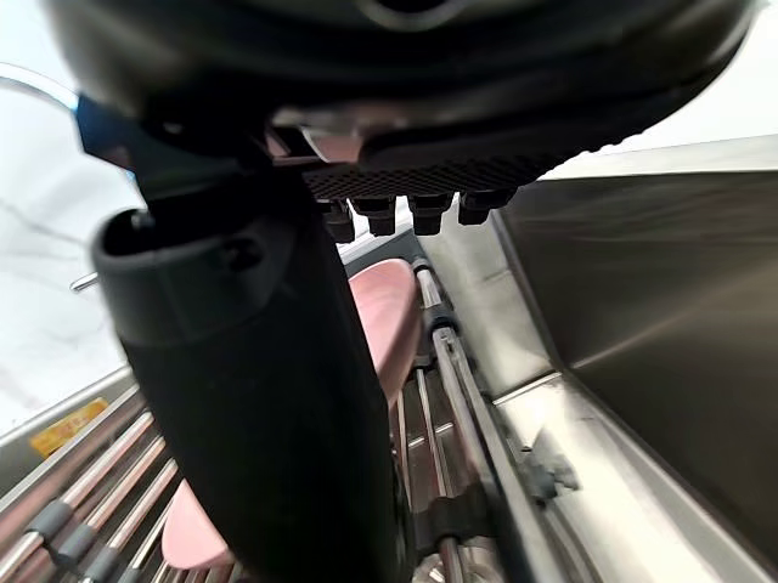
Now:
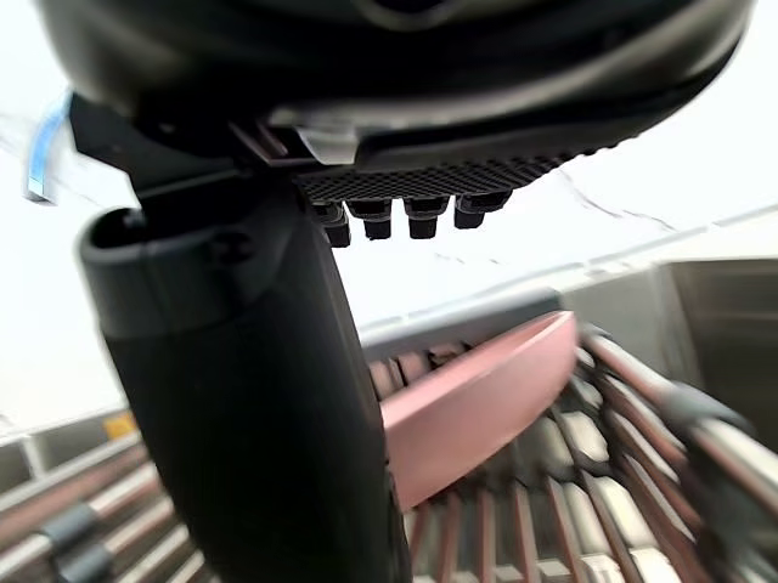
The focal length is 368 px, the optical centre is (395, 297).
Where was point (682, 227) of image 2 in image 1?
hidden
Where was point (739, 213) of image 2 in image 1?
hidden
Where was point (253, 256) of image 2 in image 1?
on the gripper
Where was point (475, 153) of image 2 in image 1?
on the gripper
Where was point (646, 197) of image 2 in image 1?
hidden
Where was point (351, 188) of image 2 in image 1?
on the gripper
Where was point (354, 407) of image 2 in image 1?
on the gripper
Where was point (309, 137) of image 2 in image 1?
on the gripper
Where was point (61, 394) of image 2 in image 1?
out of view
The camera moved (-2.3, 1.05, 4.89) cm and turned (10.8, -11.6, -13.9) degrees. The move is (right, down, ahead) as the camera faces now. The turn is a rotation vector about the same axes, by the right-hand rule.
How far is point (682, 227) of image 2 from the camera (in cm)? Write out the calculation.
Same point in image 1: hidden, so can't triangulate
Depth by eye ≈ 38.0 cm
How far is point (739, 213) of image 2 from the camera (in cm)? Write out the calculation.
Same point in image 1: hidden, so can't triangulate
Depth by eye ≈ 36.9 cm
